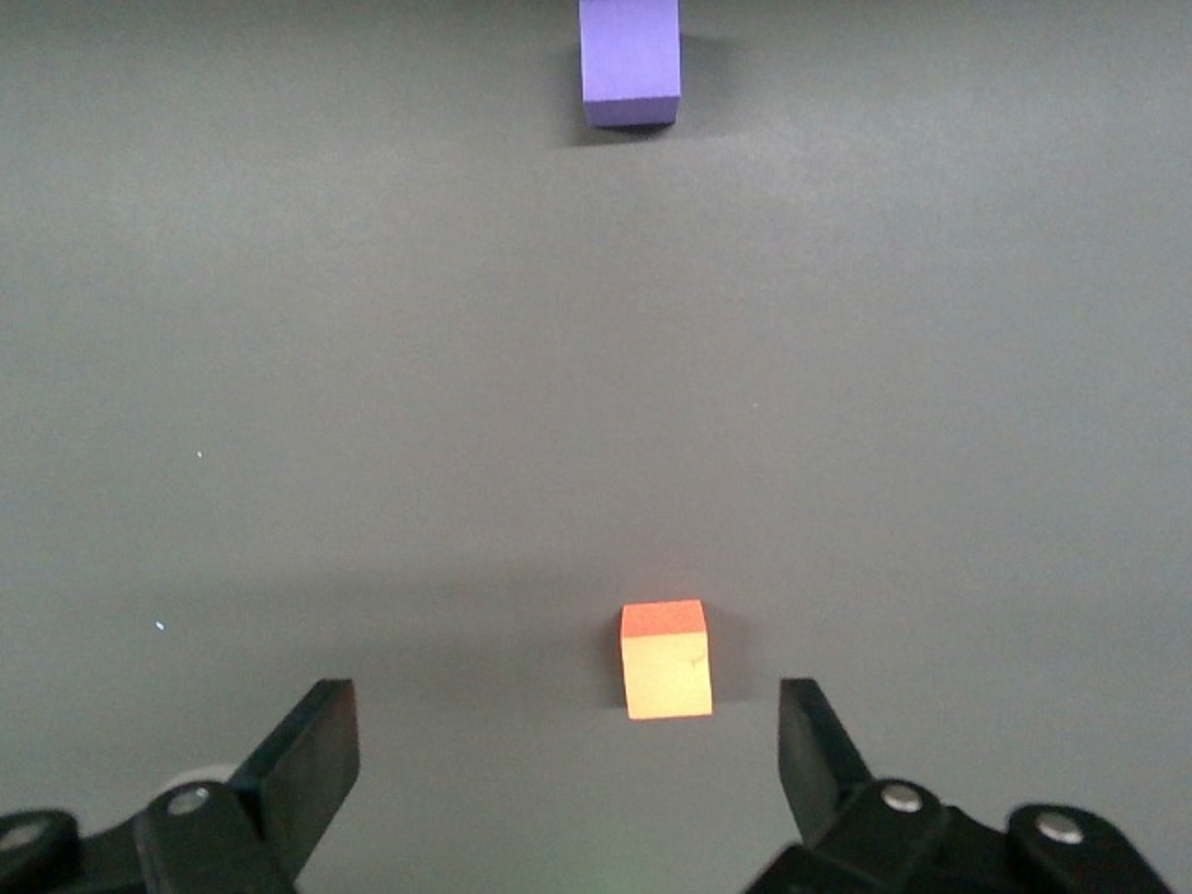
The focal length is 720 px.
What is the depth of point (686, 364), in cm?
53.4
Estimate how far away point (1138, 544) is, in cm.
53.8
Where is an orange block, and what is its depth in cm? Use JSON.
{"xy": [663, 634], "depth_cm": 51.1}
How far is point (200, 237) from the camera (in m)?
0.536
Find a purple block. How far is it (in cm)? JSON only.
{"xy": [626, 36], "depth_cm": 44.5}
